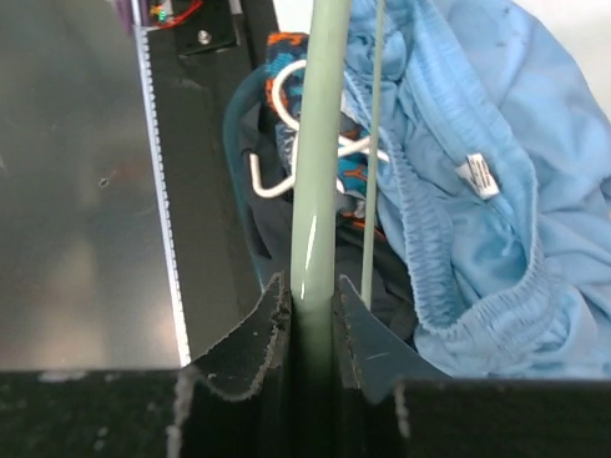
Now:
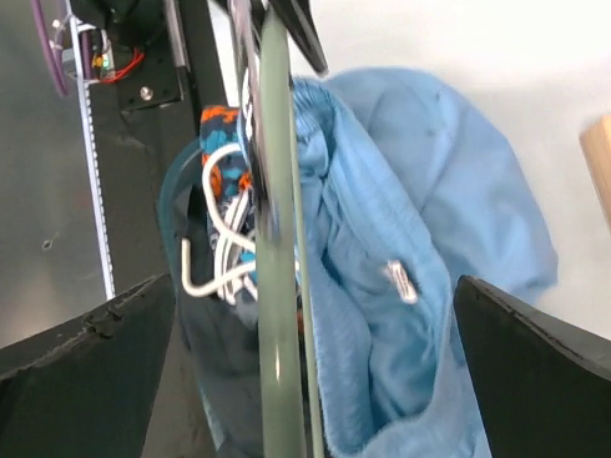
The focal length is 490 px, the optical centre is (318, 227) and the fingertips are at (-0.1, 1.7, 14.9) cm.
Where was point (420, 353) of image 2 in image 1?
[501, 249]
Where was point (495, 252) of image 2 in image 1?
[573, 151]
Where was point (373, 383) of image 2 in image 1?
[456, 275]
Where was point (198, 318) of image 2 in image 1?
[272, 222]
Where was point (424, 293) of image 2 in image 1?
[504, 187]
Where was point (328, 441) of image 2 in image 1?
[418, 314]
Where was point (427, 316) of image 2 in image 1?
[506, 213]
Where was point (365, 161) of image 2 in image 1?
[444, 54]
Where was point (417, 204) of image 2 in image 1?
[494, 101]
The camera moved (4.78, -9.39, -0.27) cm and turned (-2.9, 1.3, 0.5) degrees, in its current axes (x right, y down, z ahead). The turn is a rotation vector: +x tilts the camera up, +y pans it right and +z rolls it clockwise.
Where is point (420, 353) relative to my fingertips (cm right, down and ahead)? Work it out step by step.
Same point in image 1: (501, 249)
Lens distortion: small
Without the rotation = (501, 249) rotated by (2.9, -1.3, -0.5) degrees = (488, 223)
Shift in y = 223 - 353 = -130 px
Pixels from centre = 223 - 227 = -4 px
Depth = (focal length × move down - pixels from centre × move ahead) / shift = (490 × (-9.39) - (-4) × (-0.27)) / (-130) = (-4601.1 - 1.08) / (-130) = -4602.18 / (-130) = 35.4 cm
Right of the camera = (x - centre x) × depth / focal length = (420 - 318) × 35.4 / 490 = 7.4 cm
Down from the camera = (y - centre y) × depth / focal length = (353 - 227) × 35.4 / 490 = 9.1 cm
Offset = (right, down, depth) - fingertips = (7.4, 9.1, 35.4) - (-0.1, 1.7, 14.9) = (7.5, 7.4, 20.5) cm
If I closed now, would that point be between the fingertips? no
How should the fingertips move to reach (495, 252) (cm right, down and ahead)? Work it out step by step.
Same point in image 1: (573, 151)
Lens distortion: small
Without the rotation = (573, 151) rotated by (2.9, -1.3, -0.5) degrees = (561, 124)
Shift in y = 124 - 252 = -128 px
Pixels from centre = 124 - 227 = -103 px
Depth = (focal length × move down - pixels from centre × move ahead) / shift = (490 × (-9.39) - (-103) × (-0.27)) / (-128) = (-4601.1 - 27.81) / (-128) = -4628.91 / (-128) = 36.2 cm
Right of the camera = (x - centre x) × depth / focal length = (495 - 318) × 36.2 / 490 = 13.1 cm
Down from the camera = (y - centre y) × depth / focal length = (252 - 227) × 36.2 / 490 = 1.8 cm
Offset = (right, down, depth) - fingertips = (13.1, 1.8, 36.2) - (-0.1, 1.7, 14.9) = (13.2, 0.1, 21.3) cm
If I closed now, would that point be between the fingertips? no
